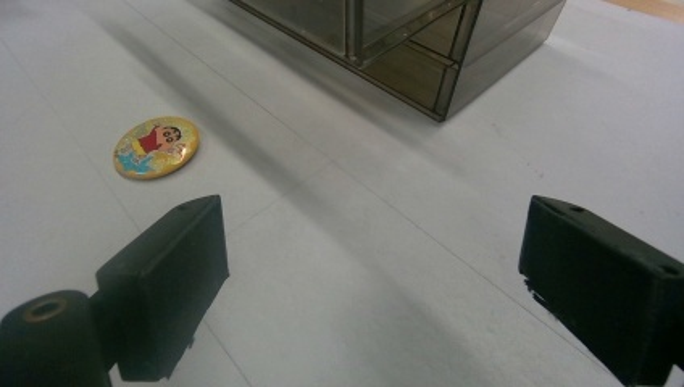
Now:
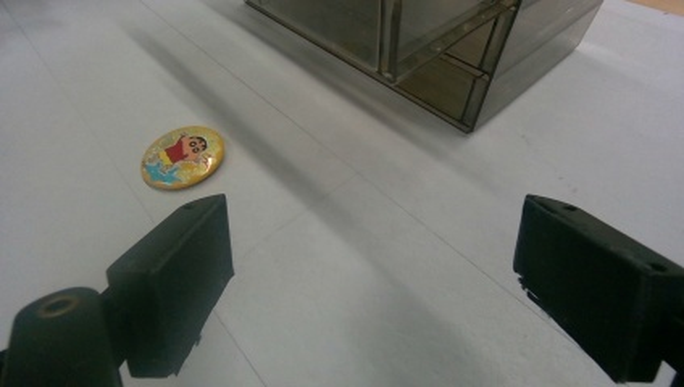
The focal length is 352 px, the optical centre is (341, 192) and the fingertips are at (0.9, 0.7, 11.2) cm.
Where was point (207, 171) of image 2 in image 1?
[181, 161]
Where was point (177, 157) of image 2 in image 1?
[150, 147]
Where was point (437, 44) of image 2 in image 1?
[403, 30]
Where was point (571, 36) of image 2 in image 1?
[540, 29]
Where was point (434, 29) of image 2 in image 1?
[400, 17]
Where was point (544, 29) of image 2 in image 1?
[512, 21]
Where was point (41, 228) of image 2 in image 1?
[8, 219]
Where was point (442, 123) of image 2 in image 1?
[416, 112]
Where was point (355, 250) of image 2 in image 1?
[330, 236]
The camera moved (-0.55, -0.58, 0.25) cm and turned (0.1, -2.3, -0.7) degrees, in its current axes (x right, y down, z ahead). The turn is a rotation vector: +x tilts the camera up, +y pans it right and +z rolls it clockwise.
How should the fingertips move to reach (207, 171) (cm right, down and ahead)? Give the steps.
In image 1: (181, 161)
Lens distortion: small
With the camera's turn undone = (181, 161) rotated by (-0.1, 2.3, 0.7) degrees = (198, 160)
Parallax in y = 160 - 171 = -11 px
Pixels from centre = 160 - 192 = -32 px
Depth = (focal length · move down - pixels from centre · move ahead) / parallax = (352 · (-0.58) - (-32) · 0.25) / (-11) = (-204.16 - (-8)) / (-11) = -196.16 / (-11) = 17.8 cm
Right of the camera = (x - centre x) · depth / focal length = (207 - 341) · 17.8 / 352 = -6.8 cm
Down from the camera = (y - centre y) · depth / focal length = (171 - 192) · 17.8 / 352 = -1.1 cm
From the fingertips = (right, down, depth) - fingertips = (-6.8, -1.1, 17.8) - (0.9, 0.7, 11.2) = (-7.7, -1.8, 6.6) cm
Would closing now pinch that exact spot? no
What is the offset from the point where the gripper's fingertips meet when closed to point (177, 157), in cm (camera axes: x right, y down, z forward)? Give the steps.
In image 1: (150, 147)
Lens distortion: small
With the camera's turn undone = (150, 147) rotated by (-0.1, 2.3, 0.7) degrees = (168, 146)
Parallax in y = 146 - 157 = -11 px
Pixels from centre = 146 - 192 = -46 px
Depth = (focal length · move down - pixels from centre · move ahead) / parallax = (352 · (-0.58) - (-46) · 0.25) / (-11) = (-204.16 - (-11.5)) / (-11) = -192.66 / (-11) = 17.5 cm
Right of the camera = (x - centre x) · depth / focal length = (177 - 341) · 17.5 / 352 = -8.2 cm
Down from the camera = (y - centre y) · depth / focal length = (157 - 192) · 17.5 / 352 = -1.7 cm
From the fingertips = (right, down, depth) - fingertips = (-8.2, -1.7, 17.5) - (0.9, 0.7, 11.2) = (-9.1, -2.4, 6.3) cm
Would closing now pinch that exact spot? no
